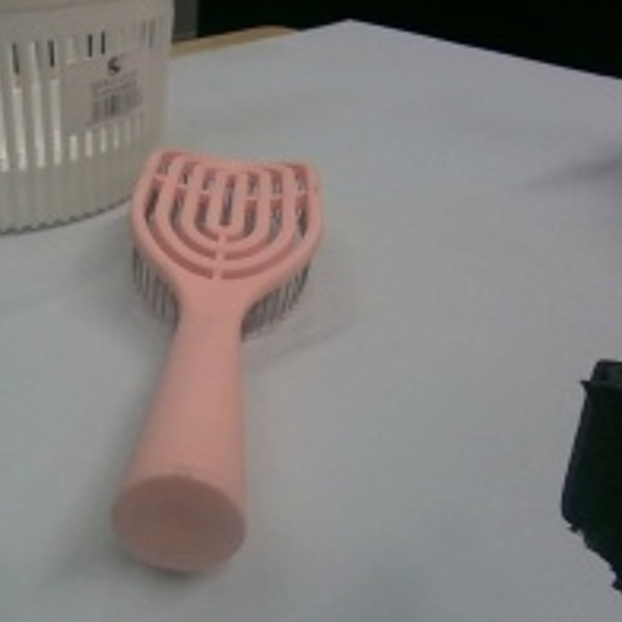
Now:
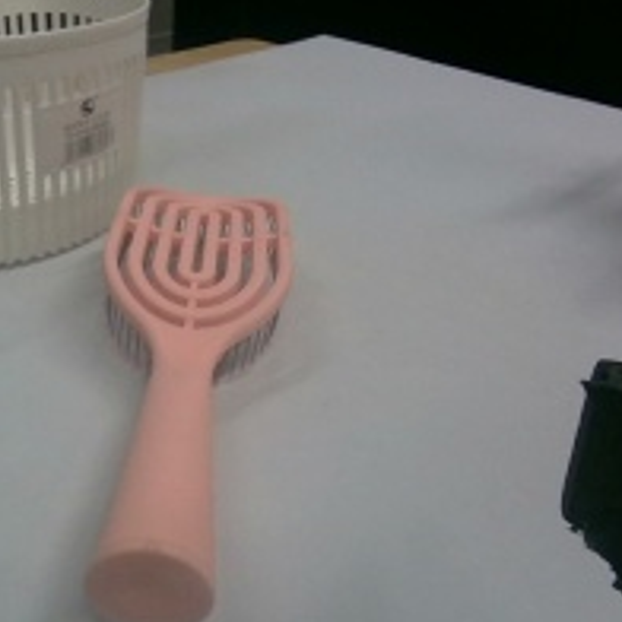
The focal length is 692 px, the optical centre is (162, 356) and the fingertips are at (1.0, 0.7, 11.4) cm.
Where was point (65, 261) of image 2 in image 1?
[90, 225]
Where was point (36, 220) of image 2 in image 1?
[62, 181]
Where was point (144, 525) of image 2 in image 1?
[174, 452]
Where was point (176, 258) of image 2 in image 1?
[203, 214]
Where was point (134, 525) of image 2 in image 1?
[164, 452]
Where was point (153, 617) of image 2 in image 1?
[183, 550]
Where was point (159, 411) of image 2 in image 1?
[187, 355]
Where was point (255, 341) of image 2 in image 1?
[283, 297]
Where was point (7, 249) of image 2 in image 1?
[33, 211]
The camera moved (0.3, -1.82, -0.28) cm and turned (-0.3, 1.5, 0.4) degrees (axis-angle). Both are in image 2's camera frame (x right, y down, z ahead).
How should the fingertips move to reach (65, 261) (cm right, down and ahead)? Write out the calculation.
Match in image 1: (90, 225)
Lens distortion: small
With the camera's turn undone = (90, 225) rotated by (0.3, -1.5, -0.4) degrees = (71, 221)
Parallax in y = 221 - 261 = -40 px
Pixels from centre = 221 - 356 = -135 px
Depth = (focal length × move down - pixels from centre × move ahead) / parallax = (692 × (-1.82) - (-135) × (-0.28)) / (-40) = (-1259.44 - 37.8) / (-40) = -1297.24 / (-40) = 32.4 cm
Right of the camera = (x - centre x) × depth / focal length = (65 - 162) × 32.4 / 692 = -4.5 cm
Down from the camera = (y - centre y) × depth / focal length = (261 - 356) × 32.4 / 692 = -4.4 cm
Offset = (right, down, depth) - fingertips = (-4.5, -4.4, 32.4) - (1.0, 0.7, 11.4) = (-5.5, -5.1, 21.0) cm
Would closing now pinch that exact spot? no
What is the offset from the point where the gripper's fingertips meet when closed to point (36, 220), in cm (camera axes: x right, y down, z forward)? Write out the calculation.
Match in image 1: (62, 181)
Lens distortion: small
With the camera's turn undone = (62, 181) rotated by (0.3, -1.5, -0.4) degrees = (42, 177)
Parallax in y = 177 - 220 = -43 px
Pixels from centre = 177 - 356 = -179 px
Depth = (focal length × move down - pixels from centre × move ahead) / parallax = (692 × (-1.82) - (-179) × (-0.28)) / (-43) = (-1259.44 - 50.12) / (-43) = -1309.56 / (-43) = 30.5 cm
Right of the camera = (x - centre x) × depth / focal length = (36 - 162) × 30.5 / 692 = -5.6 cm
Down from the camera = (y - centre y) × depth / focal length = (220 - 356) × 30.5 / 692 = -6.0 cm
Offset = (right, down, depth) - fingertips = (-5.6, -6.0, 30.5) - (1.0, 0.7, 11.4) = (-6.6, -6.7, 19.1) cm
Would closing now pinch that exact spot? no
